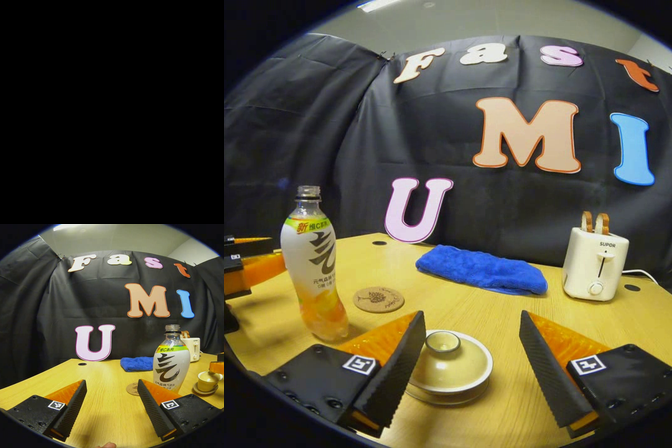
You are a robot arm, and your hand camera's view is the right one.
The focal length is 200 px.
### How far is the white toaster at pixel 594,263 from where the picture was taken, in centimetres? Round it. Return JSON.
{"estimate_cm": 32}

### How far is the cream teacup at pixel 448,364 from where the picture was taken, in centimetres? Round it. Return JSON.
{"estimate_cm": 11}

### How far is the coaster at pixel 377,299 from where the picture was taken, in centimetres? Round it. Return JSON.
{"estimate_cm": 31}

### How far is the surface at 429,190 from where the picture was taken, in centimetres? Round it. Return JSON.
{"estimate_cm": 81}

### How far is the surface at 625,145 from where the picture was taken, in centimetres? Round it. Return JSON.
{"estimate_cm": 42}

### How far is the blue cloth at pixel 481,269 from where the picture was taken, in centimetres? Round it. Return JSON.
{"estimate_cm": 47}

